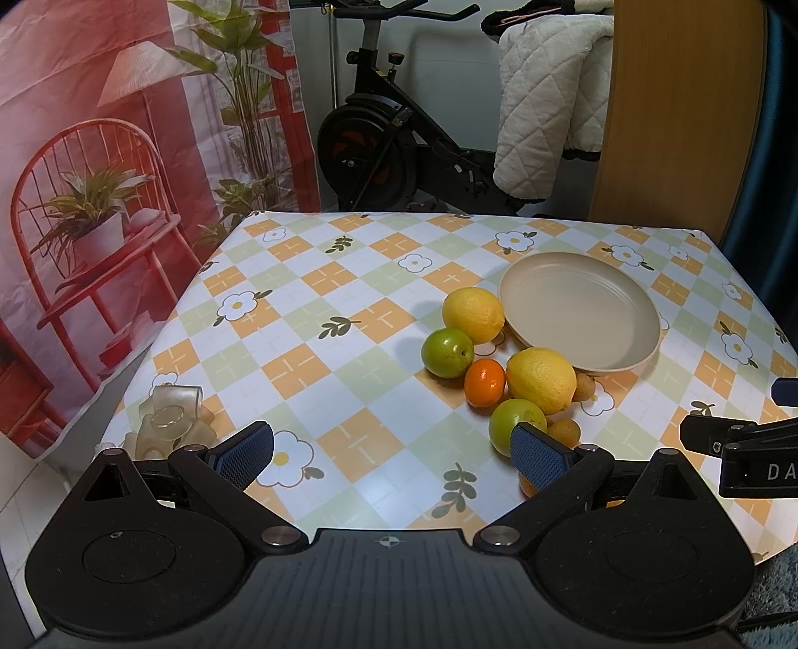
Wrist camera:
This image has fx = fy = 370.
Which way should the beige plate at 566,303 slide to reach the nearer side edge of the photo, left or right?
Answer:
Right
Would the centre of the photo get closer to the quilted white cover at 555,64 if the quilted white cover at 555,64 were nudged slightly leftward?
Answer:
Yes
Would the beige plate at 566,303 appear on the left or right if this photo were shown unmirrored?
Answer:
Right
